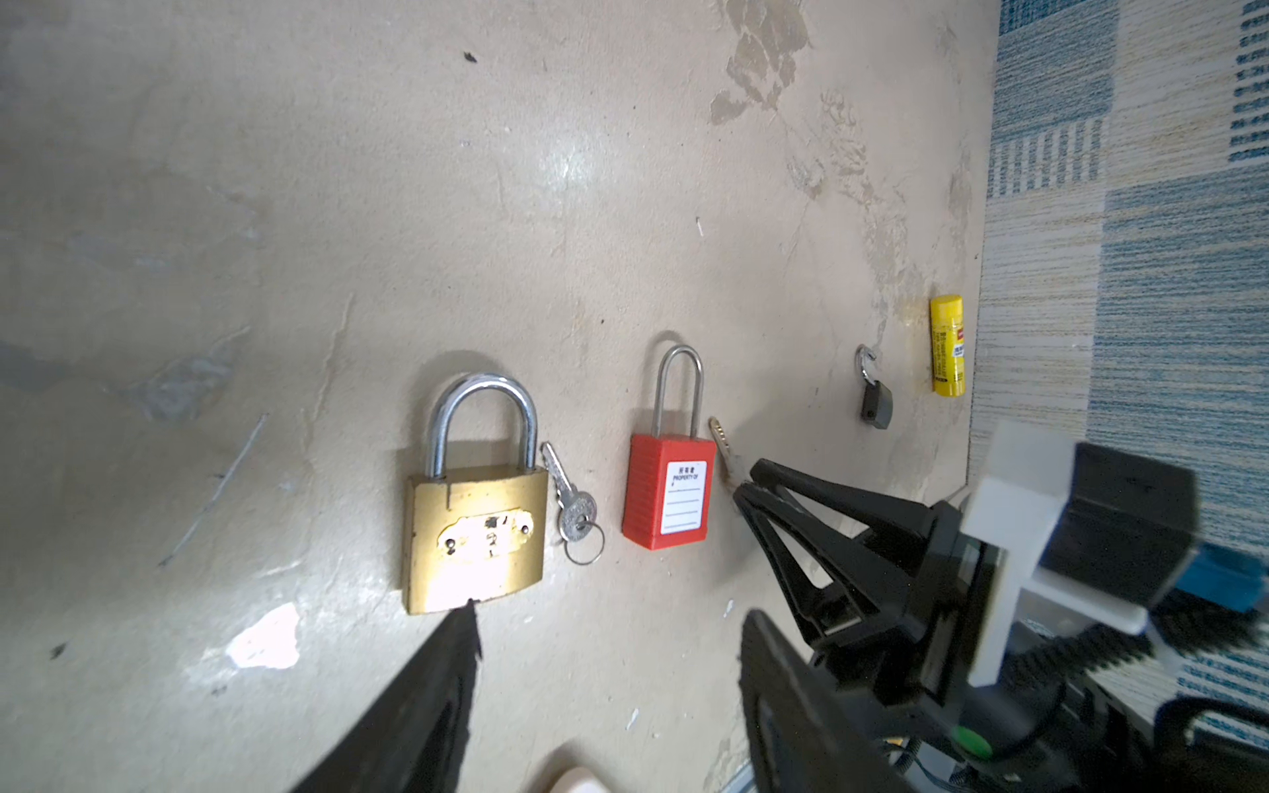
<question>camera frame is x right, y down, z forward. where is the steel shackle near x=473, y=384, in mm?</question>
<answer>(-45, 0, 147)</answer>
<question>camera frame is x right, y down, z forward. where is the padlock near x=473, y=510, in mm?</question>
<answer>(-44, 38, 144)</answer>
